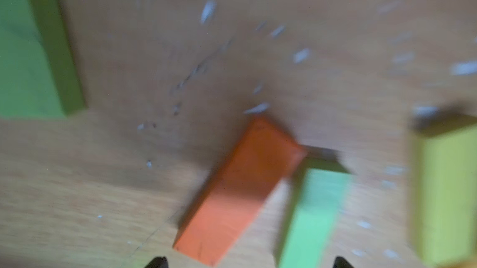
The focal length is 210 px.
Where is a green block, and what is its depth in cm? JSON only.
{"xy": [323, 179], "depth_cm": 10.8}
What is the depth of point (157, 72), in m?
0.098
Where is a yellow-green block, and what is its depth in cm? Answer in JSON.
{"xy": [452, 155], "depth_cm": 10.5}
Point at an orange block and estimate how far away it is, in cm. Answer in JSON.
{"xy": [267, 155], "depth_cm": 10.3}
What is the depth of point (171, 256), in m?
0.144
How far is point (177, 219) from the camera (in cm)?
13.2
